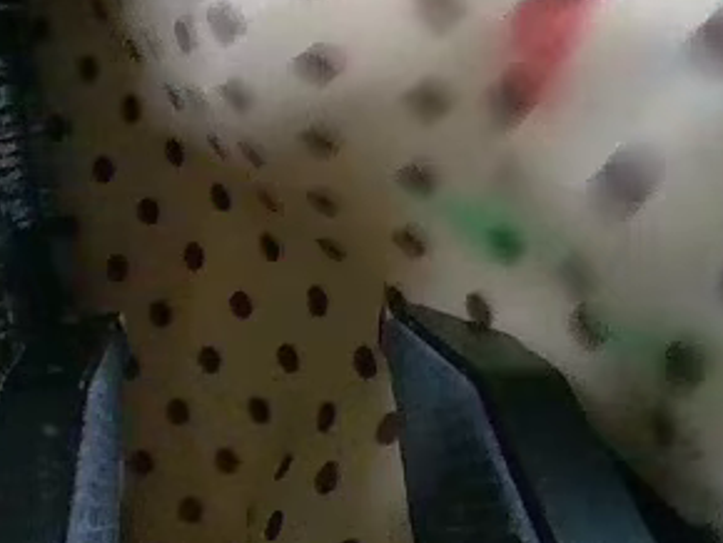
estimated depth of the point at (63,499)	6.5 cm
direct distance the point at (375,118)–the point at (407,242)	1.3 cm
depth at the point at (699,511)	7.3 cm
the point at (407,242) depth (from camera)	9.4 cm
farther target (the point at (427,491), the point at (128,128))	the point at (128,128)
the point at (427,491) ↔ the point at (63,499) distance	3.4 cm
